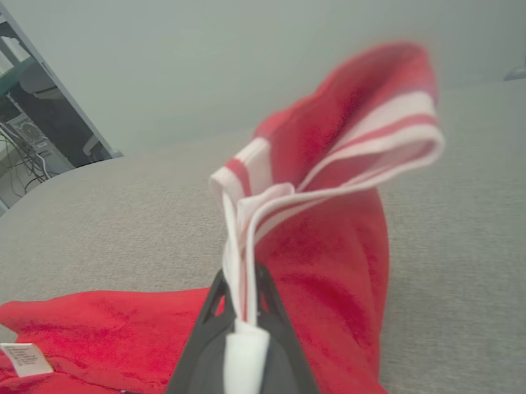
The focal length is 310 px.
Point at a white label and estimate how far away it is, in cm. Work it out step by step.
Position in the image: (29, 364)
Edges: (13, 365), (39, 349)
Size in pixels = √((39 − 13)² + (365 − 349)²) = 31 px
Real size ≈ 2.0 cm
Depth = focal length × real size / size in pixels = 310 × 2.0 / 31 = 20.0 cm
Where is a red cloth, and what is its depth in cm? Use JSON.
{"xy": [108, 335], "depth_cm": 21.4}
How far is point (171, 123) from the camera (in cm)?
73.1
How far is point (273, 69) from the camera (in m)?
0.57
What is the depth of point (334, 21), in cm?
48.7
